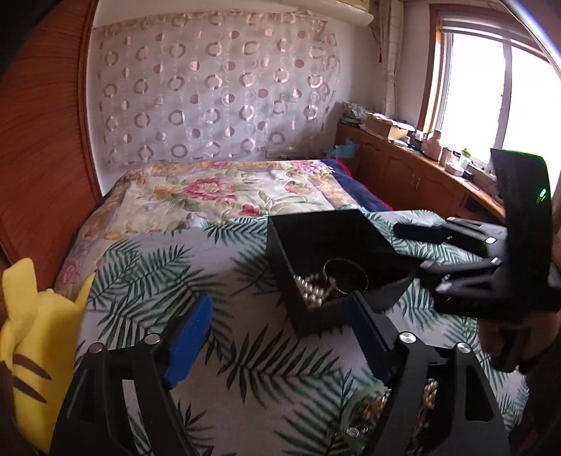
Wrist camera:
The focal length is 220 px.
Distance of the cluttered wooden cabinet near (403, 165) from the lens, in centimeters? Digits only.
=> 135.9
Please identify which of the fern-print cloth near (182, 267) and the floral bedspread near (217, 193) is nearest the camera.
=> fern-print cloth
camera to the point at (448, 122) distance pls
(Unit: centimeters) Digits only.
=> 127.6
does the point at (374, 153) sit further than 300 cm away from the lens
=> no
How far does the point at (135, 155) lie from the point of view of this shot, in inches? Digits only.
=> 61.4
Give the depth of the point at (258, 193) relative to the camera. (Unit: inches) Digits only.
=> 40.3
